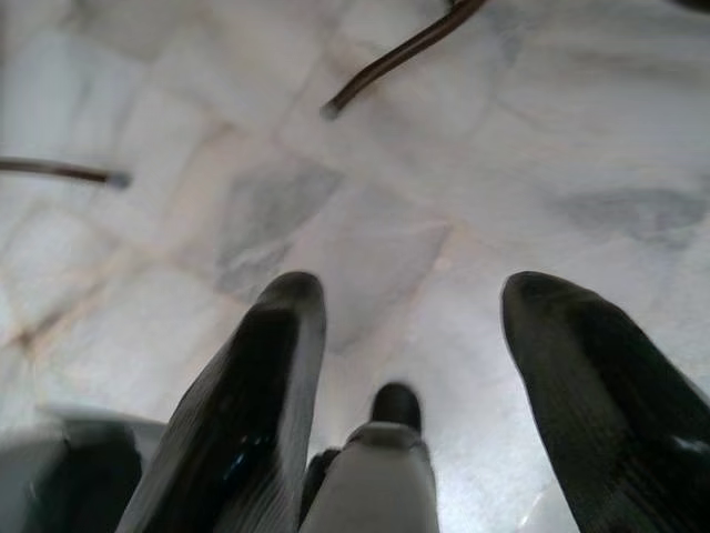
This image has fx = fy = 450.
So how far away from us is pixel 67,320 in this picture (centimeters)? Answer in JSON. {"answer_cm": 75.0}
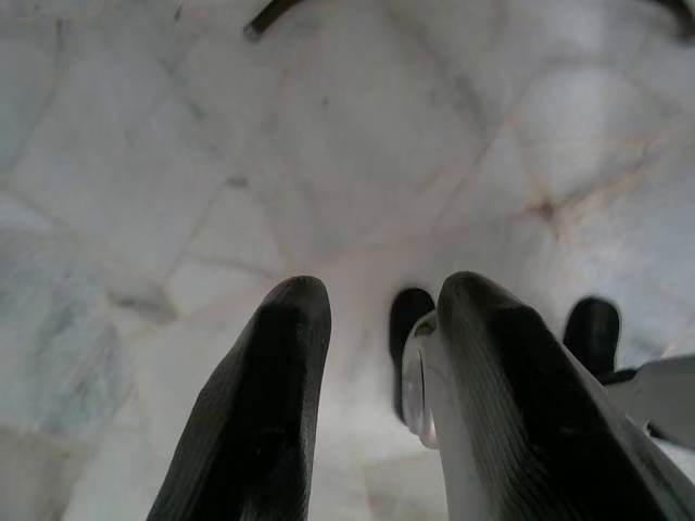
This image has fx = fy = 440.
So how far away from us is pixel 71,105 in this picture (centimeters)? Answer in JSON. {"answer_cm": 79.8}
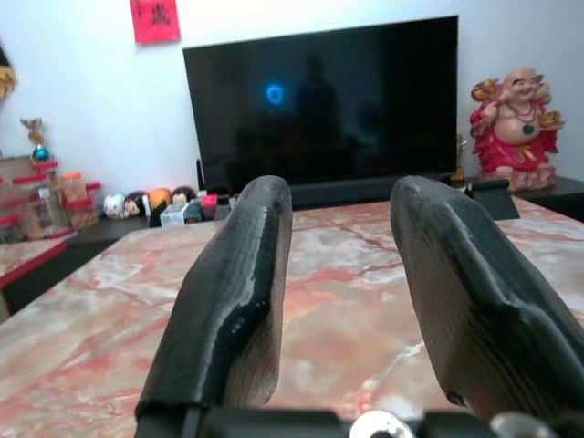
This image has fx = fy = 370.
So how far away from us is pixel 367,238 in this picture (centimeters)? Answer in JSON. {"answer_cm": 62.9}
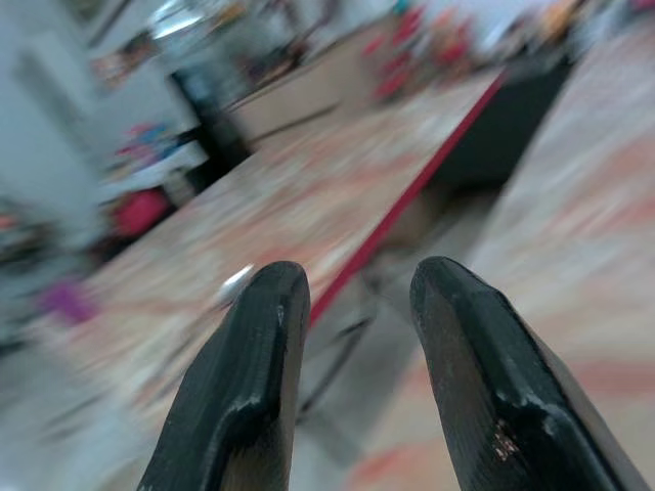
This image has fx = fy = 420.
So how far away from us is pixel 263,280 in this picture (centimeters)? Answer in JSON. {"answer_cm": 8.3}
